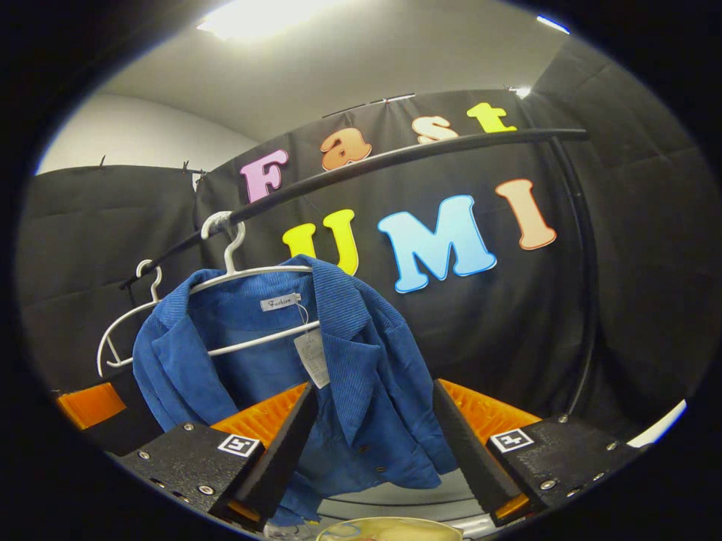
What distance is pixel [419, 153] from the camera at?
18.5 centimeters.
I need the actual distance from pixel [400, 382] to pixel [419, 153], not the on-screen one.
33.7 centimeters.
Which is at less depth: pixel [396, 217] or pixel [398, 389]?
Pixel [398, 389].
